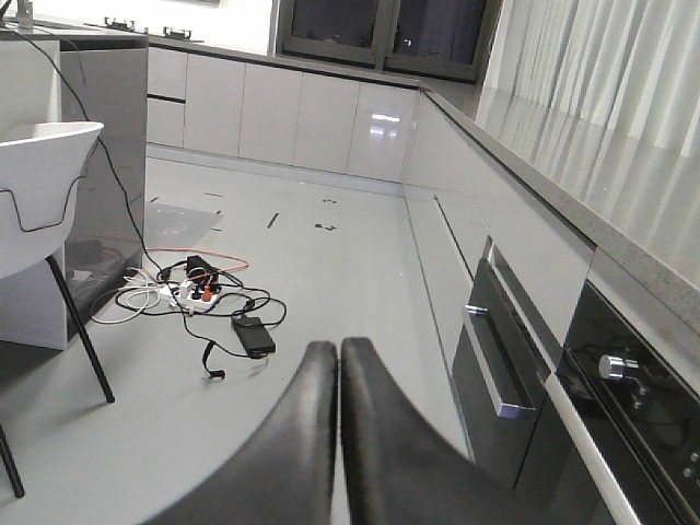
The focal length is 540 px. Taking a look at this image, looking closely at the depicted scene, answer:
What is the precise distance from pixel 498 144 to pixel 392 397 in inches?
55.55

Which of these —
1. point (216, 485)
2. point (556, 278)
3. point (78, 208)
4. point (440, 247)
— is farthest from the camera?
point (440, 247)

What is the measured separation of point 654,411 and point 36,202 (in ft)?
3.682

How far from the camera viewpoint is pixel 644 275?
68.4 cm

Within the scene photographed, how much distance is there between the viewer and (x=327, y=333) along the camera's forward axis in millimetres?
1997

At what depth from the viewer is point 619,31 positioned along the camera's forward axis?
2.257m

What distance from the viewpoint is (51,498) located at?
1.191m

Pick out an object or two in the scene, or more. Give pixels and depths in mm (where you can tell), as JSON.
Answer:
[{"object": "built-in oven", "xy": [625, 415], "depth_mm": 694}, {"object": "dark grey cabinet", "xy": [105, 130]}, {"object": "white chair", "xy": [45, 186], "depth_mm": 1103}]

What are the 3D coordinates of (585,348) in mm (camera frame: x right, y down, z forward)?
(375, 165, 822)

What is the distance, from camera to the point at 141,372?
1636mm

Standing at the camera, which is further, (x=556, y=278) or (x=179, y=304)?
(x=179, y=304)

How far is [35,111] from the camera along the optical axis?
140.5 cm

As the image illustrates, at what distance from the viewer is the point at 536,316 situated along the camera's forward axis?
1.033 m

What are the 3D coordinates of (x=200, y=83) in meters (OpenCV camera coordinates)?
(-0.946, -1.080, 3.764)

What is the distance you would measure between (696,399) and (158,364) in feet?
4.814

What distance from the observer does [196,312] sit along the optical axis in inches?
78.54

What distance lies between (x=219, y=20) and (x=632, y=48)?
3.002 metres

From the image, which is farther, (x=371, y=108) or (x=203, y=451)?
(x=371, y=108)
